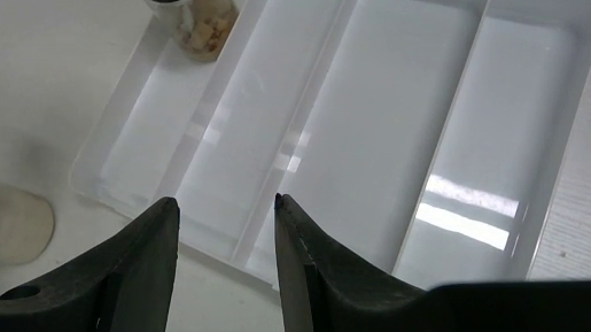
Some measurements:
Which way should the end effector shift to line up with the tray at (x=550, y=133), left or right?
A) left
B) right

B)

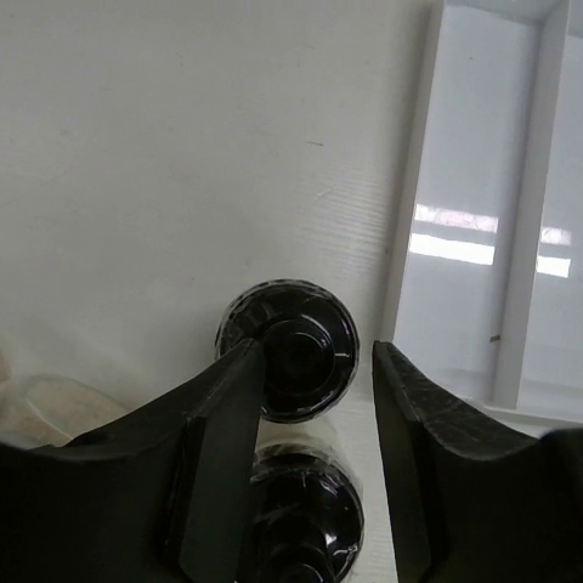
Which way should the end effector shift to line up with the white tray at (x=409, y=230), left or right?
A) left
B) right

B)

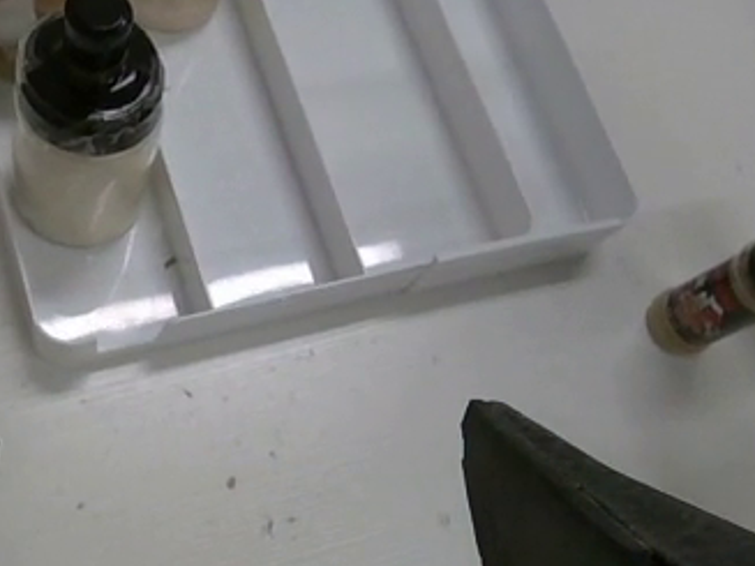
Which way should the end effector shift to line up with the white tray at (x=439, y=56), left or right?
A) left
B) right

B)

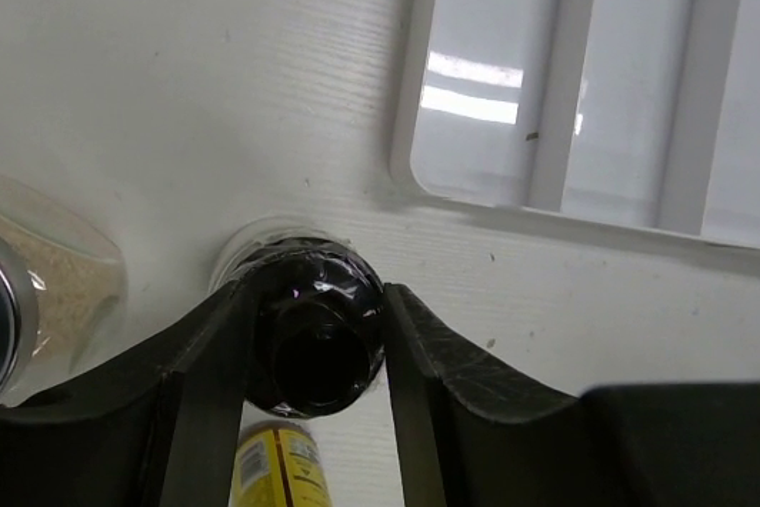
Which way should the end effector shift to line up with the yellow-labelled bottle at (x=285, y=503), left or right?
A) right
B) left

B)

